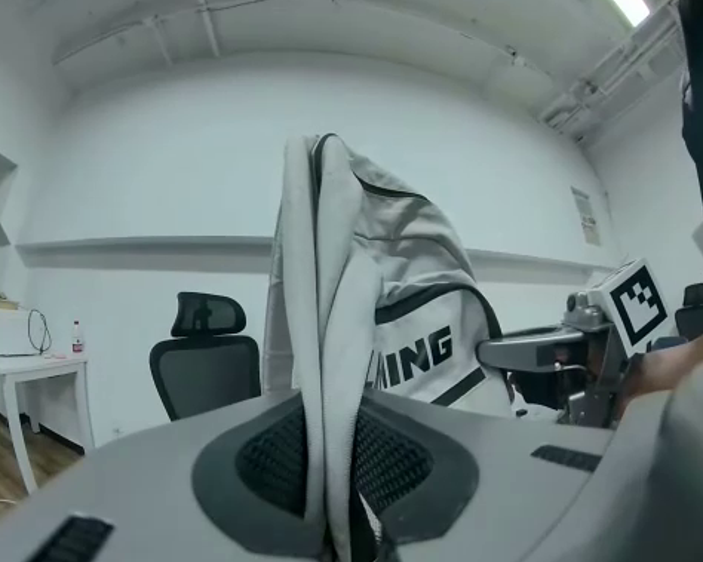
1. the depth at the surface at (263,220)?
1. 145.0 centimetres
2. 95.8 centimetres
3. 63.3 centimetres
2
2. Please give distance of the surface at (263,220) from the chair @ (202,364).
1. 21.8 centimetres
2. 66.8 centimetres
3. 38.2 centimetres
4. 12.5 centimetres
2
3. Give the 3D distance separating the surface at (482,206) and the surface at (399,149).
1. 128.8 centimetres
2. 59.5 centimetres
2
4. How much distance separates the camera from the chair @ (202,364)?
1. 117.1 centimetres
2. 68.1 centimetres
3. 201.5 centimetres
2
5. Is the distance from the camera to the surface at (476,217) greater than the distance to the surface at (202,194)?
1. Yes
2. No
1
6. Tell me which of the surface at (224,169) and the surface at (399,149) sits nearer to the lens.
1. the surface at (224,169)
2. the surface at (399,149)
1
